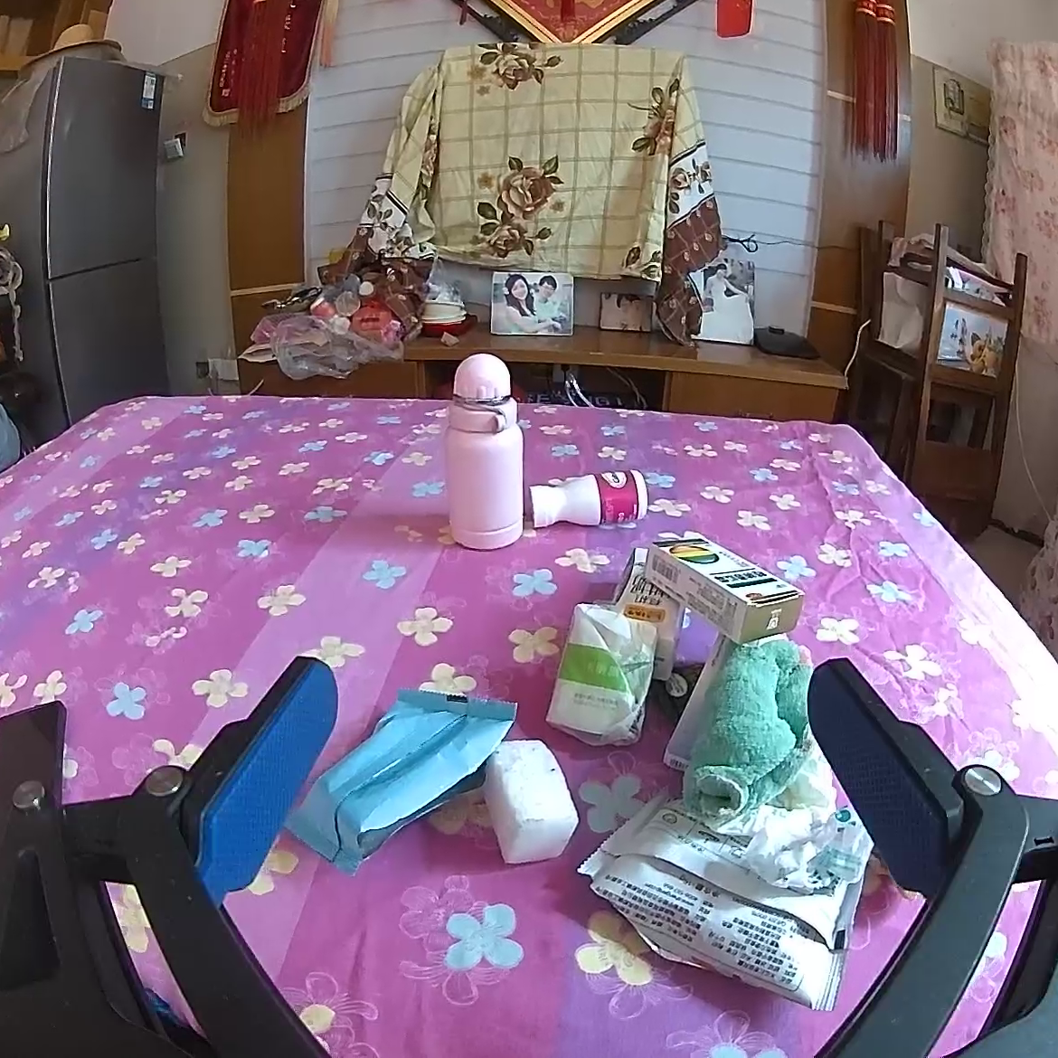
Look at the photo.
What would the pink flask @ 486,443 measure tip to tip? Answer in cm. 16.8 cm
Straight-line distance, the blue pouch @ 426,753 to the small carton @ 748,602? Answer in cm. 18.7 cm
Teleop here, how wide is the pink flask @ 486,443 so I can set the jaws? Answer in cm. 6.4 cm
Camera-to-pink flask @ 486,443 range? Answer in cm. 44.7 cm
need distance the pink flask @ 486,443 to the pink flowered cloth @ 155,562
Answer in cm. 35.3 cm
